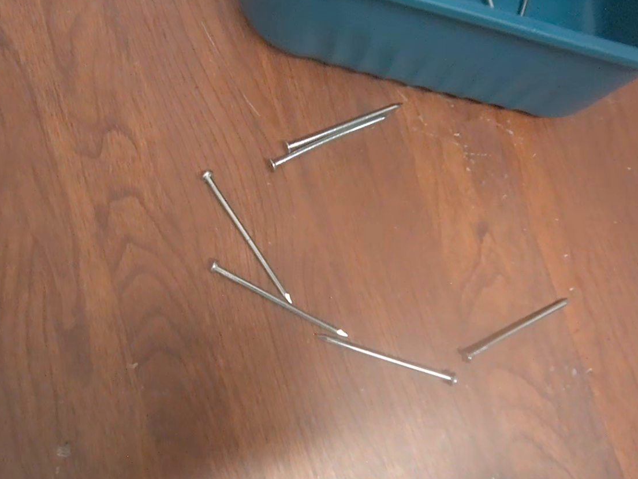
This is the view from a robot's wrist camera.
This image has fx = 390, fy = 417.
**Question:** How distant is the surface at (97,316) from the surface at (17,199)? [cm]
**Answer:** ~7 centimetres

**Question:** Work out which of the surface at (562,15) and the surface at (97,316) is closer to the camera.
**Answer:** the surface at (97,316)

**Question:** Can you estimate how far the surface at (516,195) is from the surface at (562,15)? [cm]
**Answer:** ~12 centimetres

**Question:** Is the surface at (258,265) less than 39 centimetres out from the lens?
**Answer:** yes

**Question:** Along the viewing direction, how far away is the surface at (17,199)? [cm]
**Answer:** ~18 centimetres

